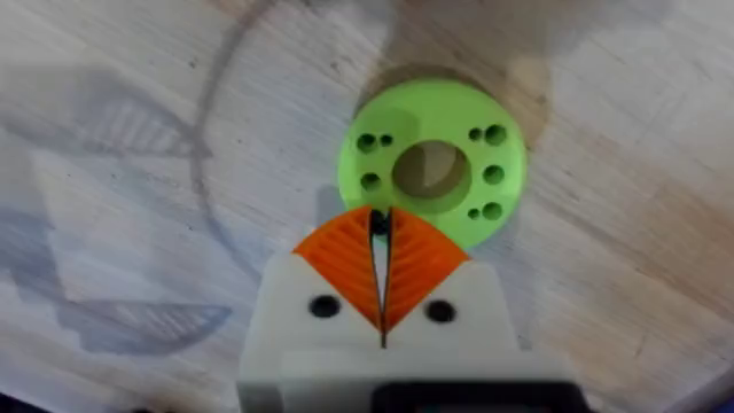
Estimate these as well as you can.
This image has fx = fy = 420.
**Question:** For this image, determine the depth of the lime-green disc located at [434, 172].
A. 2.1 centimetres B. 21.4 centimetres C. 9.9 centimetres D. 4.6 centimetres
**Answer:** B.

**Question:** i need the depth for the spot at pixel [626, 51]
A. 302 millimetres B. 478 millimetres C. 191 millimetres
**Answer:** C.

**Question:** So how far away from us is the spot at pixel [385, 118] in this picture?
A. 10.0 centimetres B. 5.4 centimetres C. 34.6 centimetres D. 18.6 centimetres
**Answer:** D.

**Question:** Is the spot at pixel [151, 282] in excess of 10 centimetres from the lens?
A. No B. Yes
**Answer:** B.

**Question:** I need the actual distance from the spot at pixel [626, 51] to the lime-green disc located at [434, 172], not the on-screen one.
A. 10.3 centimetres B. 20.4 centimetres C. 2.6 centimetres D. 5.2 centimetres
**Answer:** A.

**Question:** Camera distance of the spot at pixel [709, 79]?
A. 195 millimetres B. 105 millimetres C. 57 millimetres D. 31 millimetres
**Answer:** A.

